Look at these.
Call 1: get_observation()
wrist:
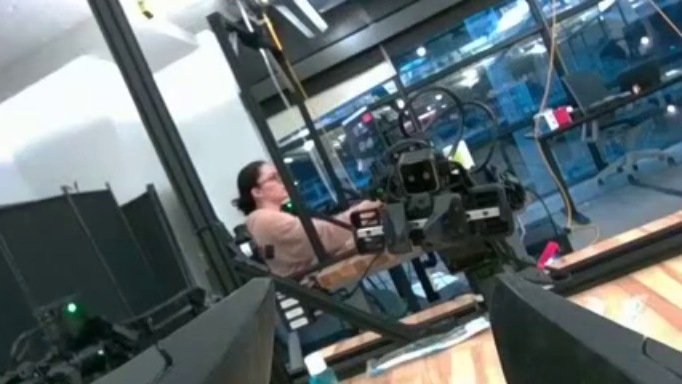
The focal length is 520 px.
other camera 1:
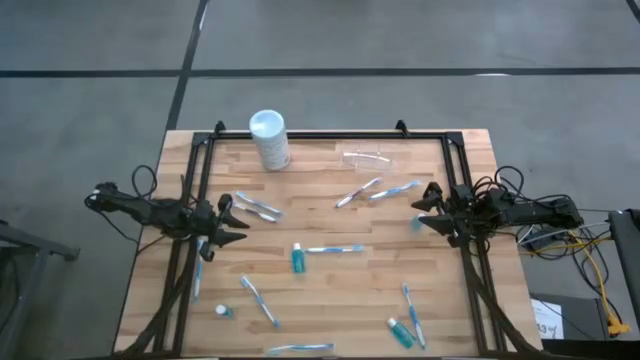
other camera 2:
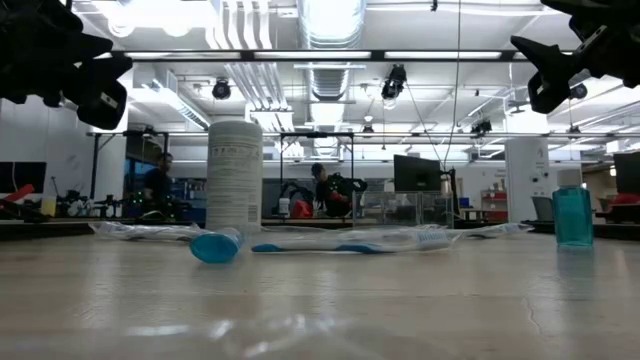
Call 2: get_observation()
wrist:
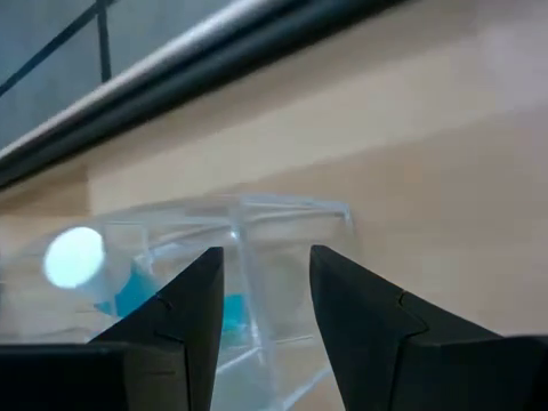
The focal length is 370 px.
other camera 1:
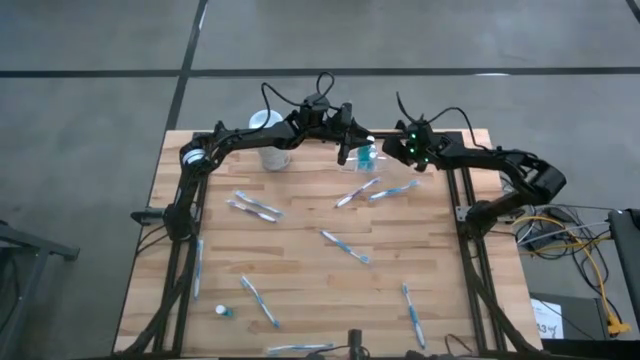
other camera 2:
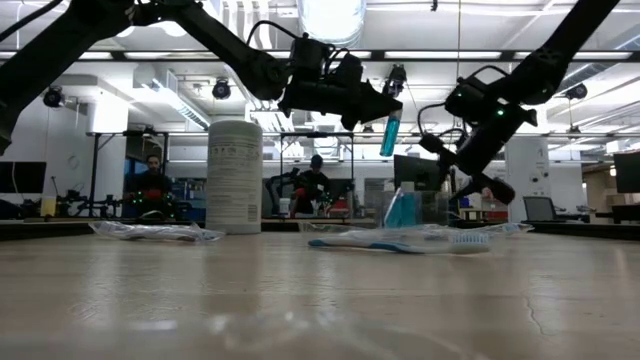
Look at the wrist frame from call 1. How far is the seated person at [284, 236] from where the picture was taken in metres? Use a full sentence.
The camera sees the seated person at [284, 236] at a depth of 2.14 meters.

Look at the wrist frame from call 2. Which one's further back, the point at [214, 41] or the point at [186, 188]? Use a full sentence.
Depth comparison of the point at [214, 41] and the point at [186, 188]: the farther is the point at [186, 188].

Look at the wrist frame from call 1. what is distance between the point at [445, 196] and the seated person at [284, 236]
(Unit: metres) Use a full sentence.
Going straight from the point at [445, 196] to the seated person at [284, 236] covers 1.59 meters.

